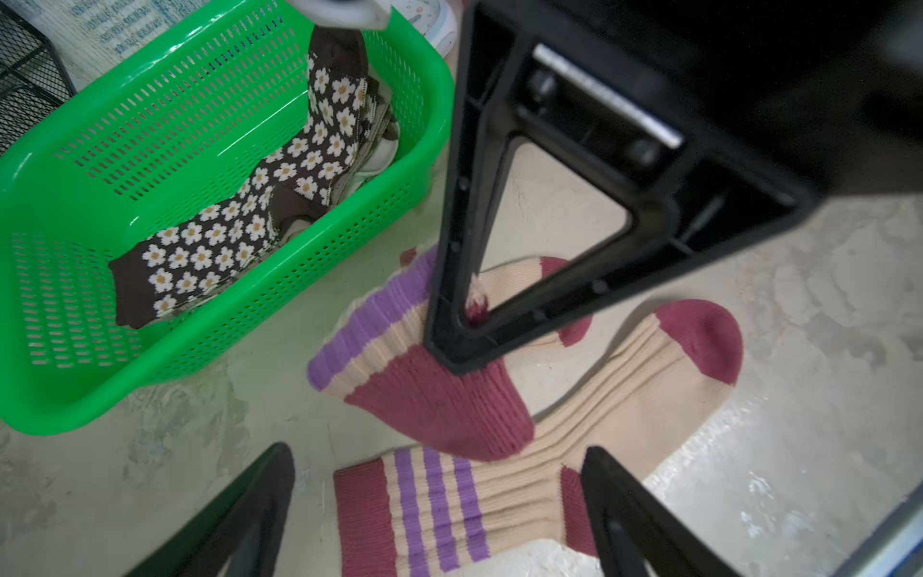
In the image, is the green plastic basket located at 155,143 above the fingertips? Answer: yes
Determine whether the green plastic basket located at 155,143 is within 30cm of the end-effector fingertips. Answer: no
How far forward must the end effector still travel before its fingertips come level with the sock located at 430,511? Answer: 7.7cm
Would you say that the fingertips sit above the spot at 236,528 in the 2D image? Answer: yes
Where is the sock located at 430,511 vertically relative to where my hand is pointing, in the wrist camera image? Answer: down: 16.0cm
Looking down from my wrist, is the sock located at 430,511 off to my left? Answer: yes
